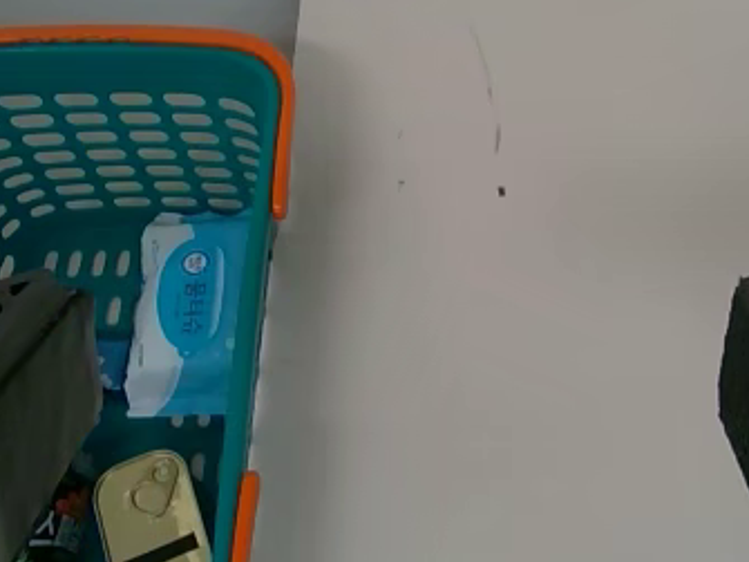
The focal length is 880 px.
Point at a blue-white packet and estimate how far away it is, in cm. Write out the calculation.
Pixel: (193, 254)
Edges: (174, 416), (197, 215)
Size in the image = sqrt((197 - 174)**2 + (416 - 215)**2) = 202 px
True size ~ 13.4 cm
Distance from the camera = focal length * true size / size in the image = 880 * 13.4 / 202 = 58.4 cm
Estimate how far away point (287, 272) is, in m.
0.48
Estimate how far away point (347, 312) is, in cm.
47.1
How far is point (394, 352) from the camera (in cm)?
46.1
